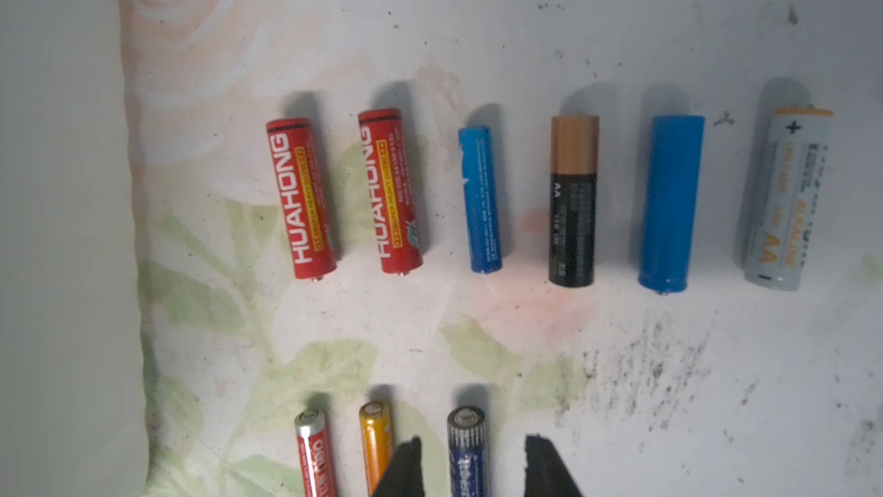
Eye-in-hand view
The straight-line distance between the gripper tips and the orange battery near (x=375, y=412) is 6.3 cm.
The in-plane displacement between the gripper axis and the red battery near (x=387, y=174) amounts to 2.3 cm to the left and 3.8 cm up.
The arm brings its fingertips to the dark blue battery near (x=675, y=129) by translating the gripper 6.1 cm to the right, 5.2 cm up and 5.6 cm forward.
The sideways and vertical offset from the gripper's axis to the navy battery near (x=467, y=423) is 0.2 cm to the right and 3.8 cm down.
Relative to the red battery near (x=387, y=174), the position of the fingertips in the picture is lower.
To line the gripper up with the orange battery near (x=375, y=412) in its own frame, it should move 3.0 cm to the left and 3.8 cm down.
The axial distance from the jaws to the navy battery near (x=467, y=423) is 3.8 cm.
